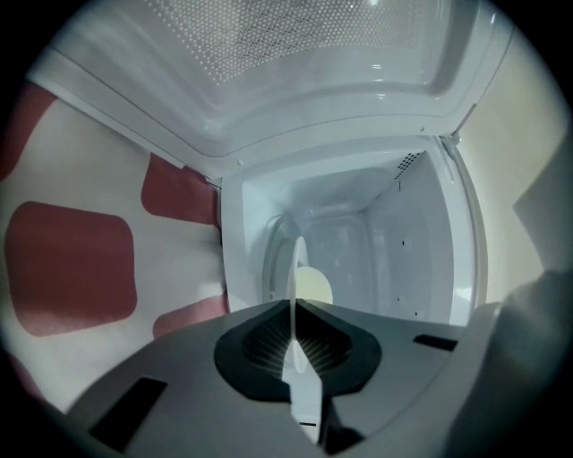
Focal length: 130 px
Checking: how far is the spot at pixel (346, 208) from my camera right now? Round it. 30 centimeters
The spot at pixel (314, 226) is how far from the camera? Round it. 35 centimeters
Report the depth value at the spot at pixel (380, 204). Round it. 22 centimeters
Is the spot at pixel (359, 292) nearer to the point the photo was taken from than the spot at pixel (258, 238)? no
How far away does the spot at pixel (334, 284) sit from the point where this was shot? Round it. 33 centimeters
